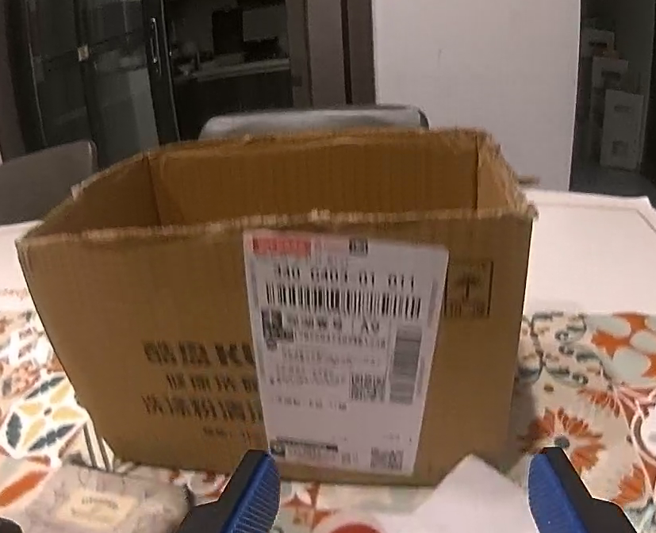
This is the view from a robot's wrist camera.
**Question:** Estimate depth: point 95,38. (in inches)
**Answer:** Around 60.9 inches

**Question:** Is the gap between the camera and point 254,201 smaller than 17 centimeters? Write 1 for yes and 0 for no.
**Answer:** 0

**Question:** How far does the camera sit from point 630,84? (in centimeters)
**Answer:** Around 287.5 centimeters

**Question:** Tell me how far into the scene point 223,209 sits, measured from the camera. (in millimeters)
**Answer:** Around 332 millimeters

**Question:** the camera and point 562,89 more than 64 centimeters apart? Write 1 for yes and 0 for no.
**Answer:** 1

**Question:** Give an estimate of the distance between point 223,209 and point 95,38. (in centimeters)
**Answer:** Around 168.2 centimeters

